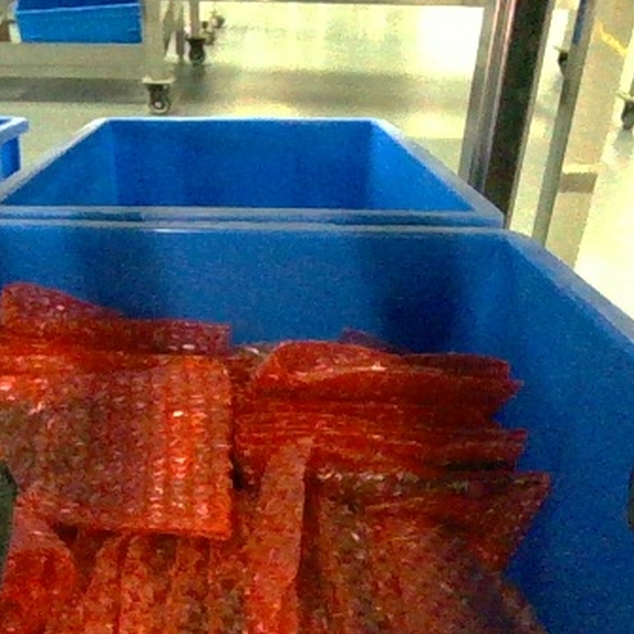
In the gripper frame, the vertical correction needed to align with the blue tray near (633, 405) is 4.1 inches down.
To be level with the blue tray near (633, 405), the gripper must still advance 6.4 inches.
